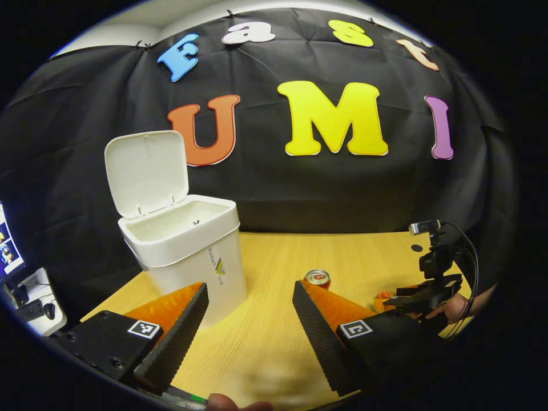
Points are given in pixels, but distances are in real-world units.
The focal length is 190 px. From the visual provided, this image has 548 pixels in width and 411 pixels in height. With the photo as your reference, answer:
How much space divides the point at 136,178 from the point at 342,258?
0.623 metres

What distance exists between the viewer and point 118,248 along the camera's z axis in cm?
63.1

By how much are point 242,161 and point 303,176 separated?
0.216 m

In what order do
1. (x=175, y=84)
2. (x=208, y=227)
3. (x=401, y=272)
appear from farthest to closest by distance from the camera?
(x=175, y=84)
(x=401, y=272)
(x=208, y=227)

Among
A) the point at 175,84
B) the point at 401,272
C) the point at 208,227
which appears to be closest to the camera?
the point at 208,227

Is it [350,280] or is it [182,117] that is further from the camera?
[182,117]

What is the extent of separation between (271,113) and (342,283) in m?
0.625

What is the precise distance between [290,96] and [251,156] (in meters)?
0.273

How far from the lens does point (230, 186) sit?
2.134ft

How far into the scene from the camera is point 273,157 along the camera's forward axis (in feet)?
1.923

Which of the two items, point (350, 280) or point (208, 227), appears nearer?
point (208, 227)

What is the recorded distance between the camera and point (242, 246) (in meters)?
0.656

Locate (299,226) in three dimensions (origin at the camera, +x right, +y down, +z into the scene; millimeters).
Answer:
(102, 94, 705)

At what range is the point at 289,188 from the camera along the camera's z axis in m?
0.617

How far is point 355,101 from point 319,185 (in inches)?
14.20

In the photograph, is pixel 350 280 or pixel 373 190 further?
pixel 373 190

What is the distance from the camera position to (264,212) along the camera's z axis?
0.680 meters

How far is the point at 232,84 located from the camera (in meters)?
0.522

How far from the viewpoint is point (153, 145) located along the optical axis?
30.7 centimetres

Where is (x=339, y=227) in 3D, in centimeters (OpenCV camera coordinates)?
(25.8, 9.6, 68.1)

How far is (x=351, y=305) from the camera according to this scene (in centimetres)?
9.7

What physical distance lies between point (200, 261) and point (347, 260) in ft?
1.516

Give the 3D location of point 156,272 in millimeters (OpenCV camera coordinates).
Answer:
(-172, 112, 212)
